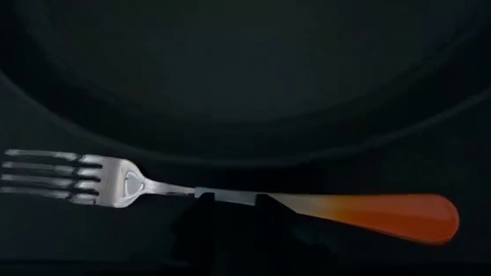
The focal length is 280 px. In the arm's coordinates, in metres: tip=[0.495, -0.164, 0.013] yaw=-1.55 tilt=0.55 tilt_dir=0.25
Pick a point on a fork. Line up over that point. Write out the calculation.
Fork: pixel (229, 194)
Where the gripper would land: (240, 209)
Offset right in the picture ≈ -0.004 m
Offset up in the picture ≈ 0.006 m
Picture right, in the arm's axes = (cos(yaw), sin(yaw)) = (cos(-1.55), sin(-1.55)) = (0.021, -1.000)
Picture up, in the arm's axes = (-sin(yaw), cos(yaw)) = (1.000, 0.021)
Move = offset right · picture right + offset up · picture up = -0.004 · (0.021, -1.000) + 0.006 · (1.000, 0.021) = (0.006, 0.004) m
New position = tip + move = (0.495, -0.164) + (0.006, 0.004) = (0.501, -0.160) m
Distance to move = √(0.006² + 0.004²) = 0.007 m
Lined up before the move (within 0.02 m)? 0.007 < 0.02, so yes
